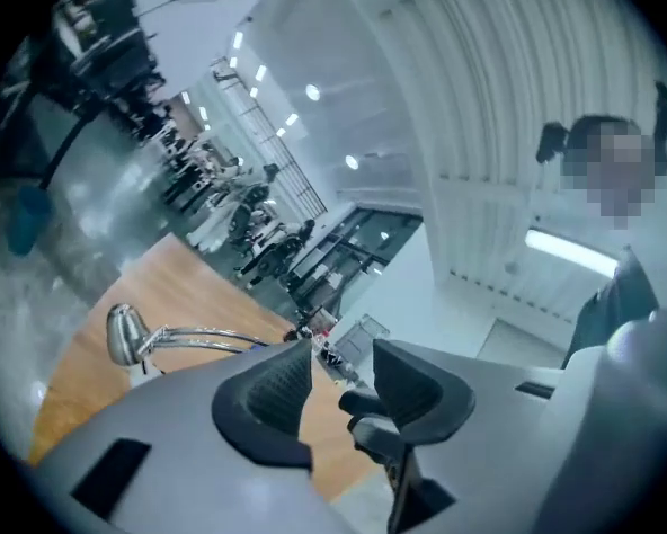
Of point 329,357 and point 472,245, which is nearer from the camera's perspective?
point 472,245

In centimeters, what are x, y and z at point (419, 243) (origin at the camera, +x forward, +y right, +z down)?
(369.1, 202.5, -53.5)

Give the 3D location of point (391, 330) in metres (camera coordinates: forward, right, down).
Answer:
(2.847, 1.025, 1.148)

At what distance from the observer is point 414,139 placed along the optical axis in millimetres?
1261

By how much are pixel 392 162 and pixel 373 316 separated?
13.643 ft

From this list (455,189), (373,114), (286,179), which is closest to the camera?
(455,189)

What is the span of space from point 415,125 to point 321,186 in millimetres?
5714

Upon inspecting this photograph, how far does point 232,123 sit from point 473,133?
647.3cm

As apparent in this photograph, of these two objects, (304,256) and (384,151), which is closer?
(384,151)

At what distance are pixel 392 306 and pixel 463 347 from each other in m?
1.422

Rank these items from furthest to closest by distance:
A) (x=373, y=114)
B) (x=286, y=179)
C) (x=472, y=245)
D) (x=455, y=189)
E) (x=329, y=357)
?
(x=286, y=179) → (x=373, y=114) → (x=329, y=357) → (x=472, y=245) → (x=455, y=189)

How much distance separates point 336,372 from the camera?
251.5cm

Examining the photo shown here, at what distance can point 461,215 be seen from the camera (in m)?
1.753

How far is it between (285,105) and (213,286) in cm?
710.1

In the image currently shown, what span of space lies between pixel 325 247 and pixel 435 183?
15.337ft

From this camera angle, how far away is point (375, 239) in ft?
16.605

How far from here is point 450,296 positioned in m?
2.650

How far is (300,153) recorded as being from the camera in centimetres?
557.5

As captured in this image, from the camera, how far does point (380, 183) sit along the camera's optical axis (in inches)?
203.53

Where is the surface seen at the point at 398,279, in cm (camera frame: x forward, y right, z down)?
(341.7, 135.6, 28.0)

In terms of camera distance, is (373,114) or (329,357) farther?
(373,114)

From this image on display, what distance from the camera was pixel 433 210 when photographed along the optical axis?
1.769 m

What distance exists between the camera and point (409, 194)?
450.3cm
